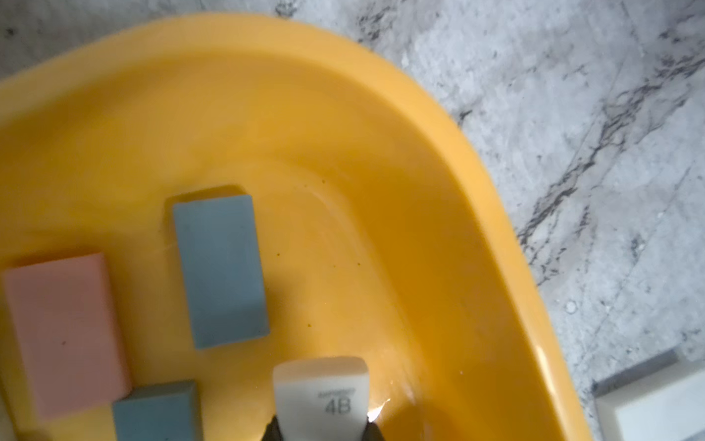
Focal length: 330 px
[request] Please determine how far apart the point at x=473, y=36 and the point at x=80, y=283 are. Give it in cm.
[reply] 14.8
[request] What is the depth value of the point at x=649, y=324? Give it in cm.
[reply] 14.6
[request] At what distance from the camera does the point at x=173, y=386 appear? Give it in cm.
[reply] 9.8
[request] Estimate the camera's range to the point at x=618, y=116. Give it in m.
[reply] 0.141
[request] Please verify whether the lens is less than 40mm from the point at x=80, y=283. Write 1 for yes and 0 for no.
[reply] 0
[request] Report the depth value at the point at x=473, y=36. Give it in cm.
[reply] 12.8
